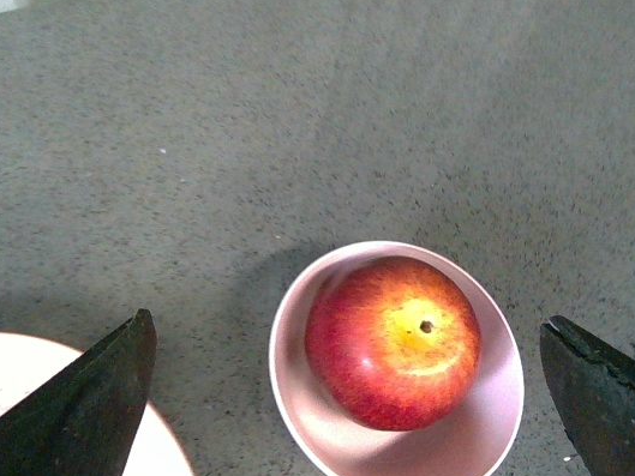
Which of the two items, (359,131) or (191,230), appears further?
(359,131)

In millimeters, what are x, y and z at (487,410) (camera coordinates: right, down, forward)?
(79, 80, 226)

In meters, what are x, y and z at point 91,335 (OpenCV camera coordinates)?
(-0.117, 0.051, 0.245)

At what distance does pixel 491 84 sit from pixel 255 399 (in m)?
0.32

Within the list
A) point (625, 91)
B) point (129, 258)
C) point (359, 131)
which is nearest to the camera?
point (129, 258)

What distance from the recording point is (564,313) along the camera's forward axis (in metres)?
0.30

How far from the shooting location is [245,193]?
1.008 feet

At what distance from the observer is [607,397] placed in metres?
0.08

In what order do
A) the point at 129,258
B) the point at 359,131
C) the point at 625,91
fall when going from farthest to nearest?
the point at 625,91 → the point at 359,131 → the point at 129,258

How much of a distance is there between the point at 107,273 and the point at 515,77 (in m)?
0.36

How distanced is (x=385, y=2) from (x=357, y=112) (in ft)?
0.49

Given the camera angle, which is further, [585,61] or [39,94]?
[585,61]

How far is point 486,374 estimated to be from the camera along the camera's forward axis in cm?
23.3

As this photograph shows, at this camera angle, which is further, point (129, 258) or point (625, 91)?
point (625, 91)

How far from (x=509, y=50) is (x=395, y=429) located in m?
0.36

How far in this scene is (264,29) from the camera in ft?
1.29

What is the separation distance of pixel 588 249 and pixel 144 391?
1.044 feet

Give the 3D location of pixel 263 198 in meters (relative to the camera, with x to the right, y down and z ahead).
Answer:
(-0.035, -0.026, 0.307)

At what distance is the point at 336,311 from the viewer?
0.21 meters

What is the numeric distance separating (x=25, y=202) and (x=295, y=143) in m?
0.17

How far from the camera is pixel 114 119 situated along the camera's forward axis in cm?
32.2

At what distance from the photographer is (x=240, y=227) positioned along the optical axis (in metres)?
0.29

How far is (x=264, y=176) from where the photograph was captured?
0.32 metres
